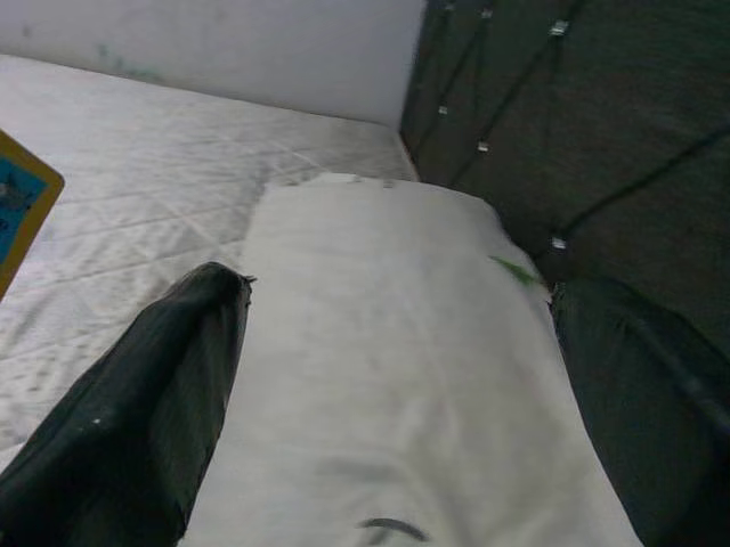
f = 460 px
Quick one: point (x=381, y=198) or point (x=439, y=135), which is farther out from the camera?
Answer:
point (x=439, y=135)
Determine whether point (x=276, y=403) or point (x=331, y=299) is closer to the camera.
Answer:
point (x=276, y=403)
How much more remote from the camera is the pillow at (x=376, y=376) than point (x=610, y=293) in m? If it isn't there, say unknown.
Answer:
0.218 m
